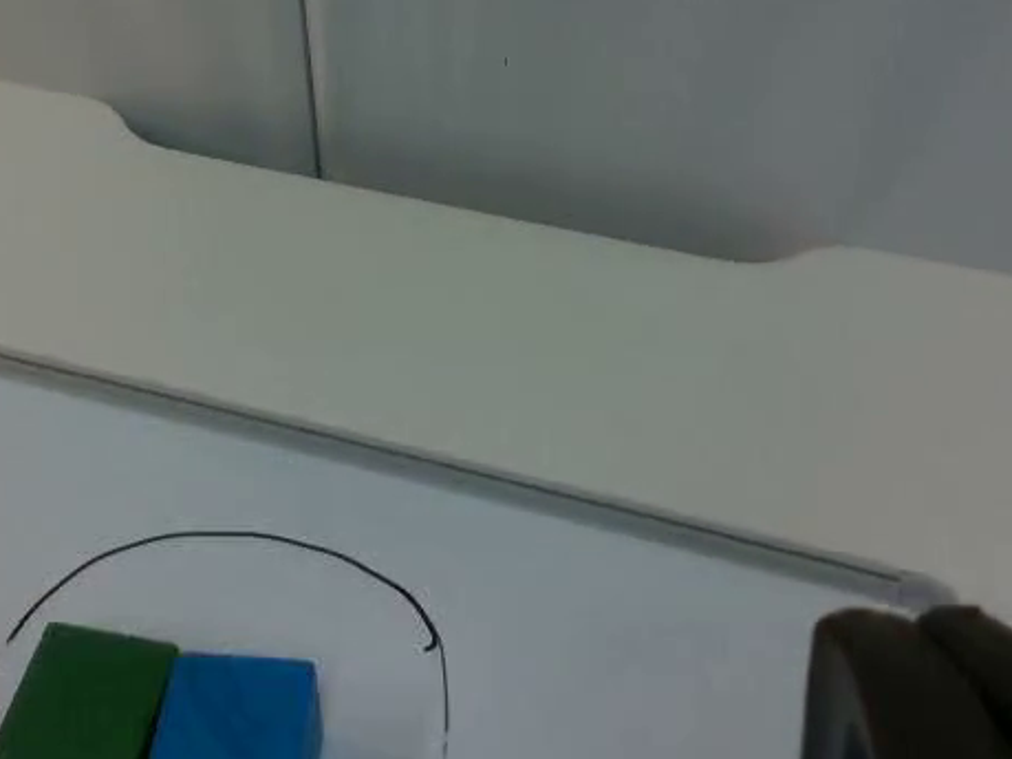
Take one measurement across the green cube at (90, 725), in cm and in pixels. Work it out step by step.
Physical span ≈ 5.0 cm
Edges: (8, 711), (151, 737)
Apparent span = √((151 − 8)² + (737 − 711)²) = 145 px
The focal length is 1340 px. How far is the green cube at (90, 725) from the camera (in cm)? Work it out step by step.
Distance from the camera = focal length × physical span ÷ apparent span = 1340 × 5.0 ÷ 145 = 46.2 cm
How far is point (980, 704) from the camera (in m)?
0.099
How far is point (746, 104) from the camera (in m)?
0.650
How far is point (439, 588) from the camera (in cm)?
53.6
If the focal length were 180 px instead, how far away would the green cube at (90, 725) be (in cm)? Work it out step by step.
Distance from the camera = focal length × physical span ÷ apparent span = 180 × 5.0 ÷ 145 = 6.2 cm
